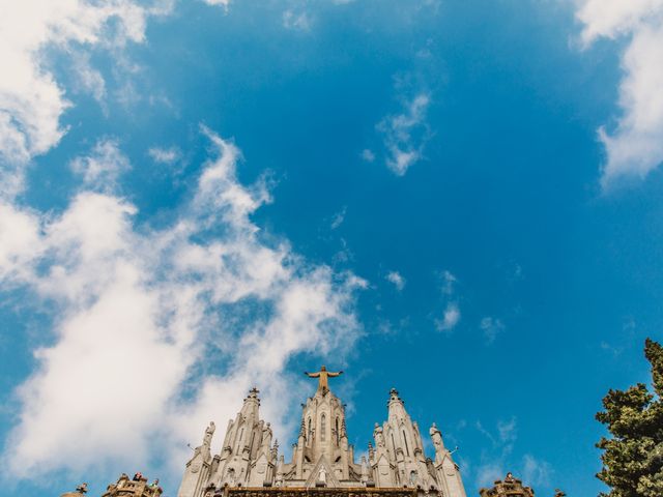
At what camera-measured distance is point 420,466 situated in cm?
3484

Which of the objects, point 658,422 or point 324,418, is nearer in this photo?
point 658,422

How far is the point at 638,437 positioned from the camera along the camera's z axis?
1753cm

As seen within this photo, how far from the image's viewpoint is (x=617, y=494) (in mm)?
16938

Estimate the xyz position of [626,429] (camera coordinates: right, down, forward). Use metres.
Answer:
(12.43, 7.63, 17.77)

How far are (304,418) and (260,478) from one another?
1448 cm

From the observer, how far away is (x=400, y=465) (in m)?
35.3

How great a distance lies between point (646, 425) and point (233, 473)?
28.6 metres

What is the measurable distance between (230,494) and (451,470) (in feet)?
64.3

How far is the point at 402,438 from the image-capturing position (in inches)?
1526

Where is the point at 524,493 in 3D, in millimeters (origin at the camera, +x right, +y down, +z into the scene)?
(9469, 12008, 20641)

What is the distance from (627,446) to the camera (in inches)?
674

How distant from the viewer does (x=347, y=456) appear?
4022cm

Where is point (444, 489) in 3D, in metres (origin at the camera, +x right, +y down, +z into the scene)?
(8.67, 18.41, 32.19)

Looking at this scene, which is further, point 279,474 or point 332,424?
point 332,424

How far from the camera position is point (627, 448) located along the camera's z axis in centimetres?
1708

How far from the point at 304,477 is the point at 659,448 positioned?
27901 mm

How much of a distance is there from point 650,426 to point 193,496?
28947 millimetres

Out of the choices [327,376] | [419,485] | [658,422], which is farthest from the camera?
[327,376]

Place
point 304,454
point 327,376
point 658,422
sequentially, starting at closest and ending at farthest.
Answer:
point 658,422 < point 304,454 < point 327,376

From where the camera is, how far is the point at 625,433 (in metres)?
17.9

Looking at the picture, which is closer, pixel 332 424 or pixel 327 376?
pixel 332 424

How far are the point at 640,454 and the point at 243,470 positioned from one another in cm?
2797
